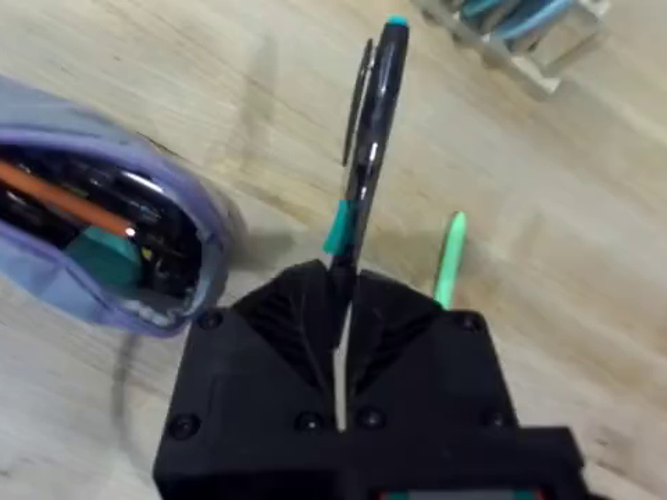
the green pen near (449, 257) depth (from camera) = 336 millimetres
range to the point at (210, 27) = 318 millimetres
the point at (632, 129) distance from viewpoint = 368 millimetres
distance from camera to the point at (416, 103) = 340 millimetres
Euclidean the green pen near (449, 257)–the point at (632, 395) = 173 millimetres
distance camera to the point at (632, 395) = 365 millimetres
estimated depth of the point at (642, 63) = 370 millimetres
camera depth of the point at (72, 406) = 302 millimetres
